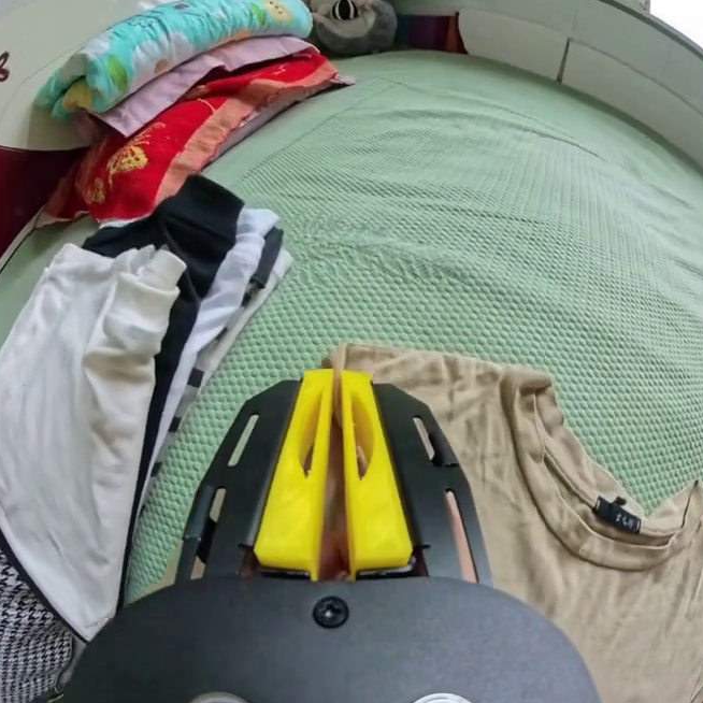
| the spot at x=103, y=174 vs the spot at x=128, y=328 nearer camera | spot at x=128, y=328 |
| camera-to-spot at x=230, y=233 distance (m) | 0.178 |
| the spot at x=530, y=434 camera distance (m) | 0.160 |
| the spot at x=113, y=335 or the spot at x=333, y=273 farther away | spot at x=333, y=273 |
| range the spot at x=143, y=453 to the spot at x=530, y=434 (m) | 0.228 |
| spatial distance the spot at x=230, y=233 to the spot at x=113, y=335 (m) | 0.100 |
| distance camera to the spot at x=143, y=453 (m) | 0.139 |
| direct distance the spot at x=128, y=328–the spot at x=333, y=273 (m) | 0.156 |
